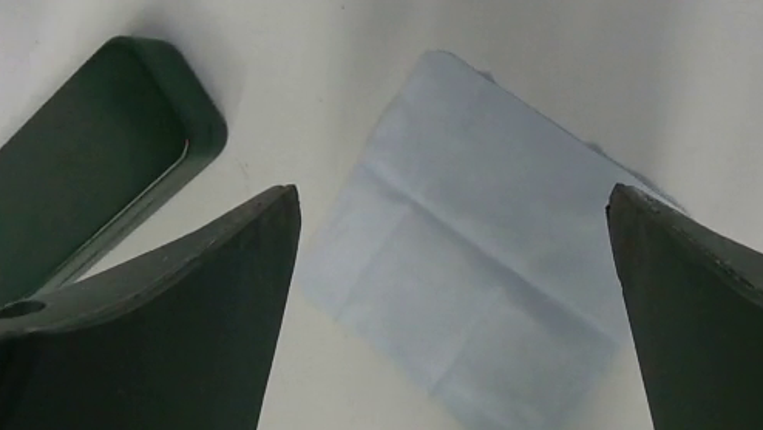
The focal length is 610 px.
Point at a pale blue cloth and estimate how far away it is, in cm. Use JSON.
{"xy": [461, 254], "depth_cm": 26.7}
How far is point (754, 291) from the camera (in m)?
0.083
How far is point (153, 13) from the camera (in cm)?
30.6
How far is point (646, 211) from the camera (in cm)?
12.2
